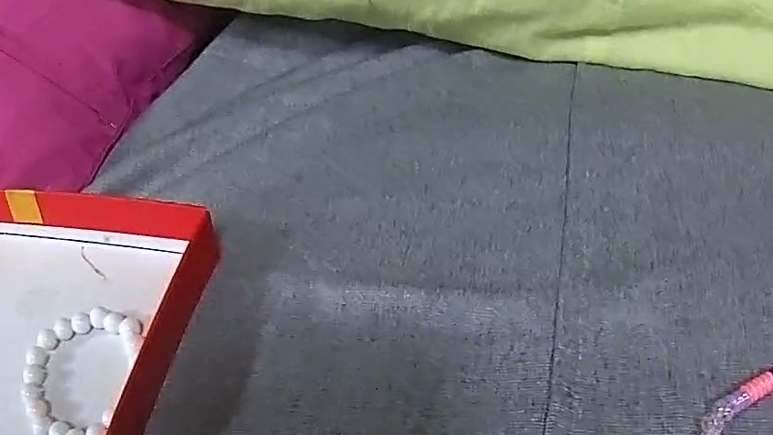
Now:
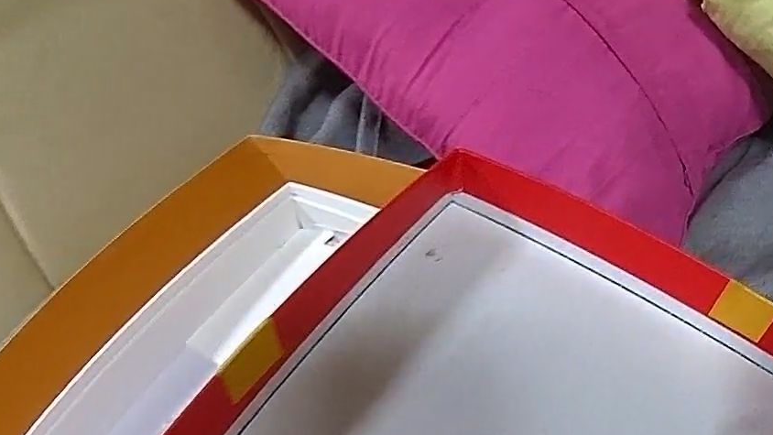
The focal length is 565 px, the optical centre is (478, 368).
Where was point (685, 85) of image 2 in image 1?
[85, 49]
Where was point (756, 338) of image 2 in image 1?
[40, 220]
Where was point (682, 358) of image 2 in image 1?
out of view
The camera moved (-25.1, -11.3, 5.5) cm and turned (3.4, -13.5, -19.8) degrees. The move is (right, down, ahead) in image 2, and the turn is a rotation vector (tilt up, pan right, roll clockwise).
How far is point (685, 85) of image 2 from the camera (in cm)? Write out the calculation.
Same point in image 1: (85, 49)
Lens distortion: too large to triangulate
Depth ≈ 30.2 cm
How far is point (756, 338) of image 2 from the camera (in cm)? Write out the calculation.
Same point in image 1: (40, 220)
Lens distortion: too large to triangulate
Depth ≈ 21.7 cm
